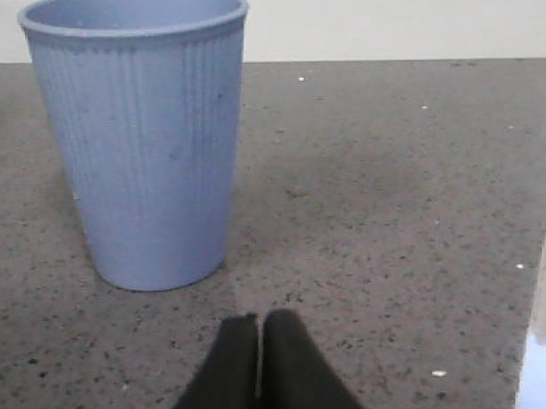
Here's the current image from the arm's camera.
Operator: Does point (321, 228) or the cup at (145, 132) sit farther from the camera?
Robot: point (321, 228)
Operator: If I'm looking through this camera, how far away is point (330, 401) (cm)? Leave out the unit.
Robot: 8.5
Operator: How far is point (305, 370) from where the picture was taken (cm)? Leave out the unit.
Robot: 9.2
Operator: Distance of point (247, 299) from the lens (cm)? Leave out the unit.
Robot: 26.8
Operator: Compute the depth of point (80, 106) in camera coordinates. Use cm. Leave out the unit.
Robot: 22.9
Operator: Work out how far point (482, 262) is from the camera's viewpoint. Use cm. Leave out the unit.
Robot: 29.0
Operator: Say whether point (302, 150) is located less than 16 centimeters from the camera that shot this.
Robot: no
